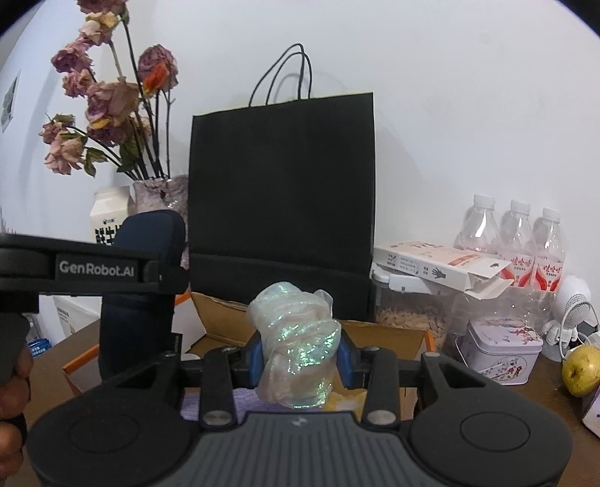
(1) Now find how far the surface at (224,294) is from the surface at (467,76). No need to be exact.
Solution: Roughly 479 millimeters in a straight line.
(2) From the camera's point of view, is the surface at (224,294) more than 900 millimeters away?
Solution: no
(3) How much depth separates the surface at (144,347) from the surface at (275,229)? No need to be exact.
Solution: Just about 167 millimeters.
